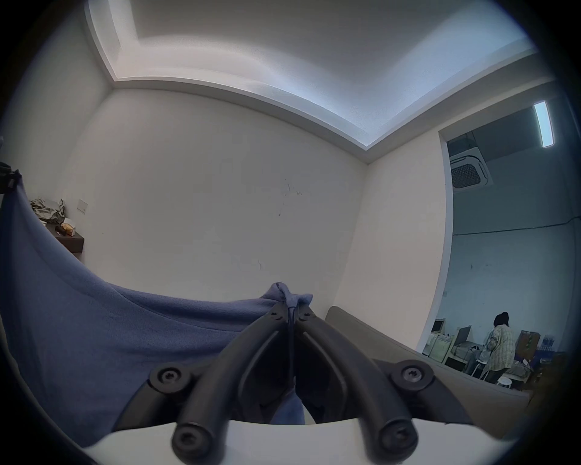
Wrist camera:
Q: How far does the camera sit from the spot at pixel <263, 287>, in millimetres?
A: roughly 1199 millimetres
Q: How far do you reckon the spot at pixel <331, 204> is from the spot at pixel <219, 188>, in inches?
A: roughly 34.9 inches
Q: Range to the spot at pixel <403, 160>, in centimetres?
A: roughly 107.0 centimetres
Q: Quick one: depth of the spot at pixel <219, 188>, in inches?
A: roughly 45.8 inches
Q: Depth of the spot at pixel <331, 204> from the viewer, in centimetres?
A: roughly 139.3 centimetres
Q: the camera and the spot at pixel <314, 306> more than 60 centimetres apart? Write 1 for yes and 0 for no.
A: 1
